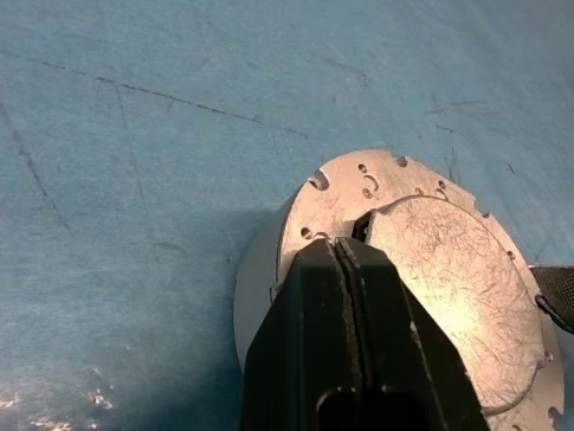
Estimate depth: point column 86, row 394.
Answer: 10 centimetres
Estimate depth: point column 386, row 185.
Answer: 13 centimetres
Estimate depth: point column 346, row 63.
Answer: 23 centimetres
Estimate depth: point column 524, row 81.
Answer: 35 centimetres
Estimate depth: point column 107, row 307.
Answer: 12 centimetres
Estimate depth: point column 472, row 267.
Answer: 12 centimetres
